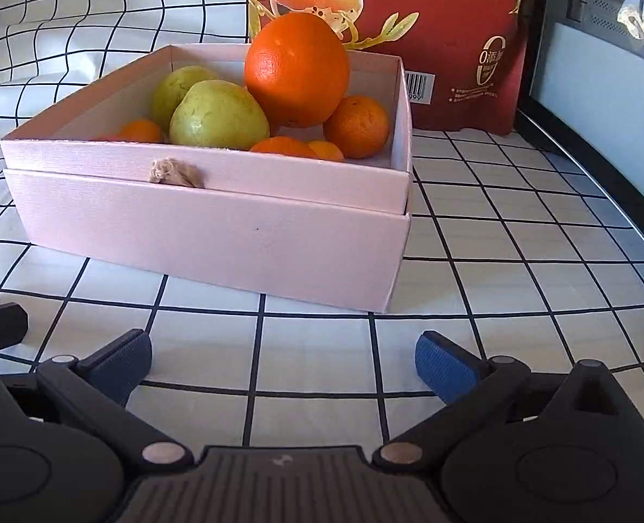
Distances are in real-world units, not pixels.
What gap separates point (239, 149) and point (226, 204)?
76 mm

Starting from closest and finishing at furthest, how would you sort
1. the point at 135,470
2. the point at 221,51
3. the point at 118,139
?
the point at 135,470 < the point at 118,139 < the point at 221,51

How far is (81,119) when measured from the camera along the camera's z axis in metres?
0.206

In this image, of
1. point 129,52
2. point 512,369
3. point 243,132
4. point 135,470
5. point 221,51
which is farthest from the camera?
point 129,52

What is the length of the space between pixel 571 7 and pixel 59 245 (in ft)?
1.560

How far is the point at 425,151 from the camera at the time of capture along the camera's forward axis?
1.001ft

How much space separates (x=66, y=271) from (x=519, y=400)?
205mm

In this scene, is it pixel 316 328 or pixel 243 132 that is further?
pixel 243 132

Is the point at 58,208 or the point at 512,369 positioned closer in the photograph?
the point at 512,369

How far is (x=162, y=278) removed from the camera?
0.182 meters

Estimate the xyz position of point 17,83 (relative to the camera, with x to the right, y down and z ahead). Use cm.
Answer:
(-32.3, -19.0, 31.0)

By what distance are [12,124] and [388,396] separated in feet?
1.408

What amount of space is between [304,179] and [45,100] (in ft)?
1.133

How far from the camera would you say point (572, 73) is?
26.8 cm

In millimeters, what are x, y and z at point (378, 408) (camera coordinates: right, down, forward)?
(22, 54, 142)

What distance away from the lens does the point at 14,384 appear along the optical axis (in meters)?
0.066

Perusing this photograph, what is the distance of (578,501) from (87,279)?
8.13 inches

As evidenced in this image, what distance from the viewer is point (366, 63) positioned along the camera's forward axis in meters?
0.282

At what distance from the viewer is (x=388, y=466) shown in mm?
57

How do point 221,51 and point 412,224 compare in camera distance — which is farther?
point 221,51

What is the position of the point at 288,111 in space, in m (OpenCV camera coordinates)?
(-0.020, -0.091, 0.233)

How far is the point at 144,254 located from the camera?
176 millimetres

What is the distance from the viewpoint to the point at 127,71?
243mm
